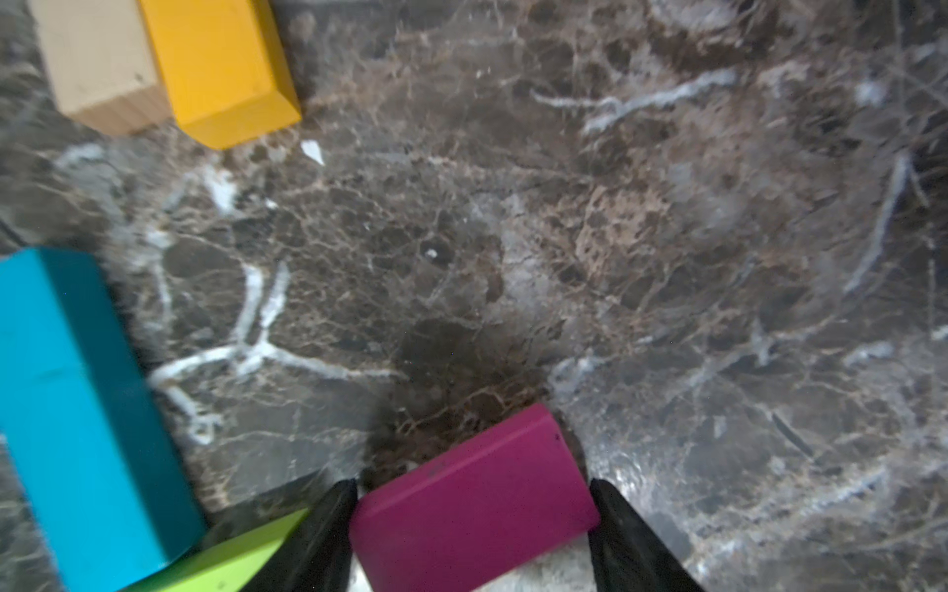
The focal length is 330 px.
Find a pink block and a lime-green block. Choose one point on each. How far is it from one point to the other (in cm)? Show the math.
Pink block: pixel (492, 504), depth ≈ 8.3 cm
Lime-green block: pixel (222, 568), depth ≈ 8.9 cm
Gap across the image ≈ 7.4 cm
Depth gap = 8.9 - 8.3 = 0.6 cm
Straight-line distance = √(gap across the image² + depth gap²) = √(7.4² + 0.6²) = 7.4 cm
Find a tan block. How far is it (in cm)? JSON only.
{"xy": [103, 75], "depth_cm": 9.1}
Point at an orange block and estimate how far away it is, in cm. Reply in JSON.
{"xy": [222, 60], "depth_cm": 8.9}
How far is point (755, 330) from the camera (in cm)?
10.1
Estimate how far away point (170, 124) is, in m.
0.10
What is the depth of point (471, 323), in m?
0.10
